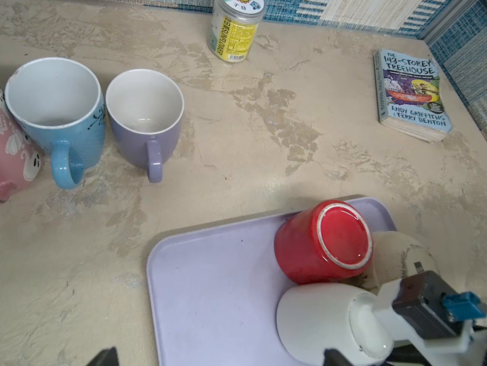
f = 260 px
With the least rotation, the arm should get the inverted red mug off the edge of the image. Should the camera yaw left or right?

Left.

Is it true that the inverted red mug is anywhere but the left half of the image?

Yes.

